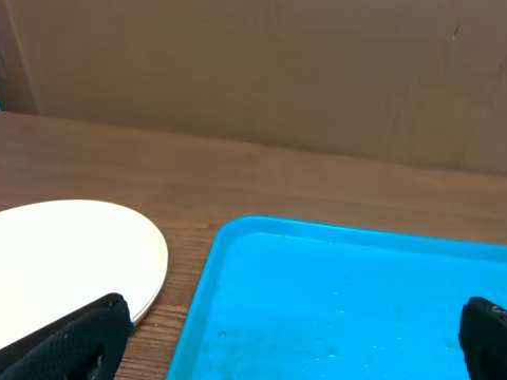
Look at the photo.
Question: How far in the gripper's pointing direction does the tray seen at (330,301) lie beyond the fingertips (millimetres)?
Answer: 163

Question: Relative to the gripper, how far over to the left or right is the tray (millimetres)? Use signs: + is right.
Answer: 32

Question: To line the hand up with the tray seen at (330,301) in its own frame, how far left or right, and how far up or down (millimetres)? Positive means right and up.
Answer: [32, -153]

